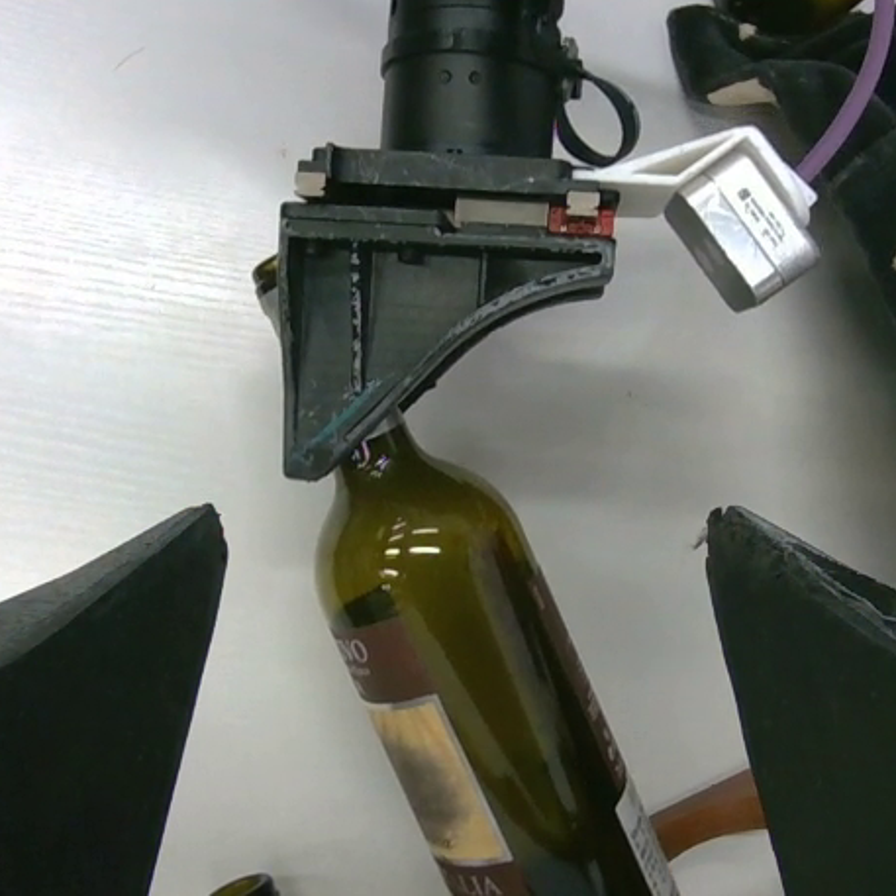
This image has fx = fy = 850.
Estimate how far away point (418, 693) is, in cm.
26.5
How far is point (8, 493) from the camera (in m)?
0.33
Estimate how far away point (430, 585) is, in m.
0.26
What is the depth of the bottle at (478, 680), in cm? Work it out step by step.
Real size ≈ 7.0 cm
Edge pixels: (374, 728), (569, 640)
Apparent size = √((569 - 374)² + (728 - 640)²) = 214 px
Distance = focal length · real size / apparent size = 850 · 7.0 / 214 = 27.8 cm
